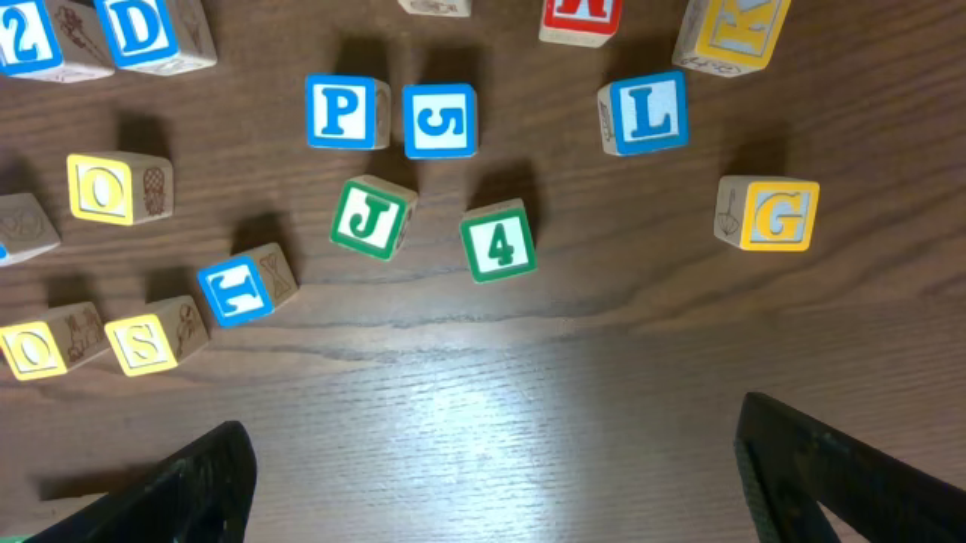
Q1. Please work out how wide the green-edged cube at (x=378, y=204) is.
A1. around 31 mm

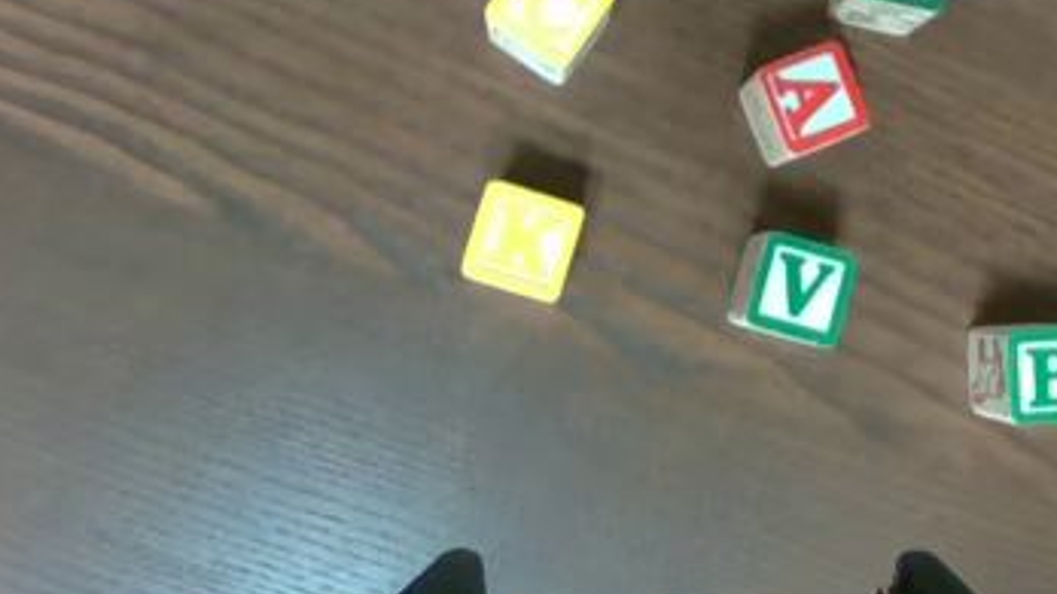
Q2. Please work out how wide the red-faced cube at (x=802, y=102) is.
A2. around 35 mm

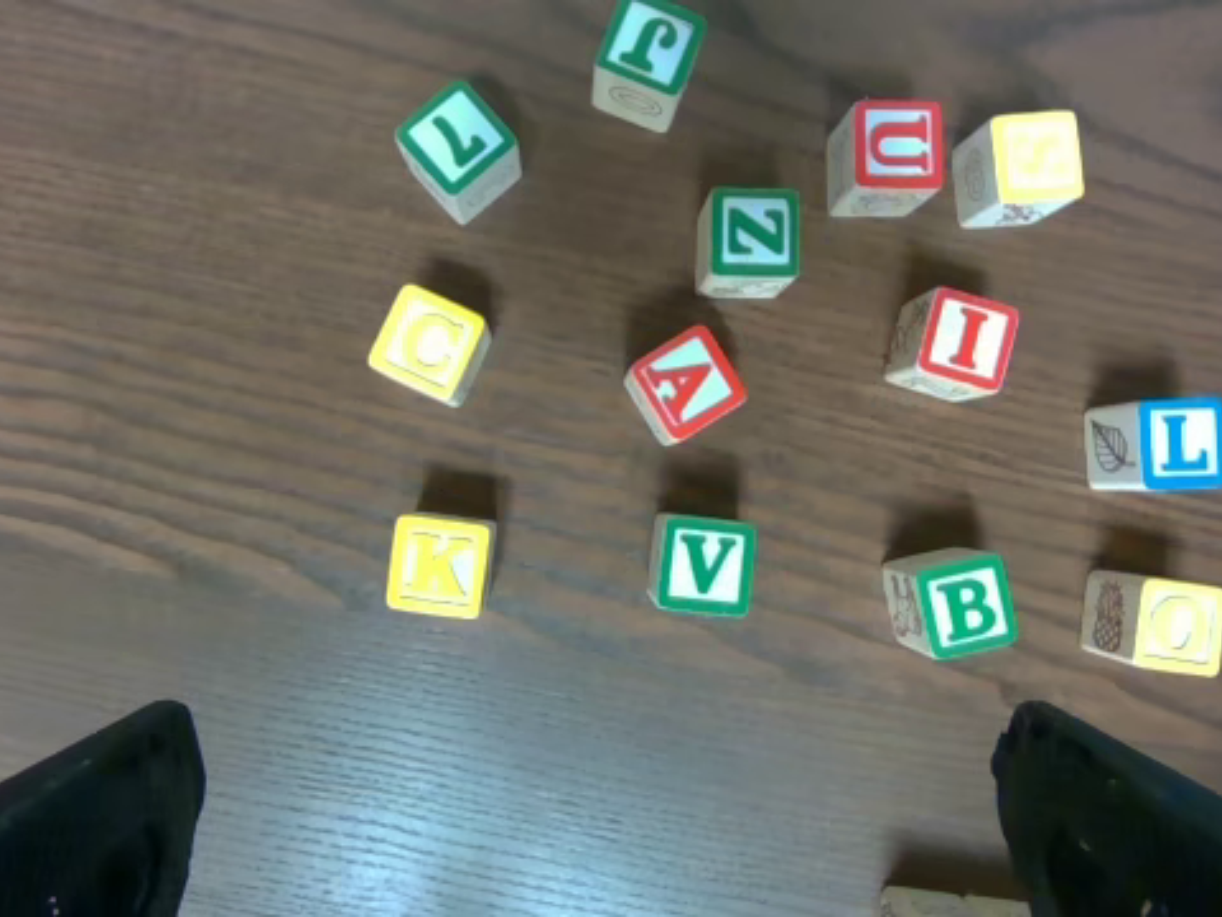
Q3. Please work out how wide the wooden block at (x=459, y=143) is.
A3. around 37 mm

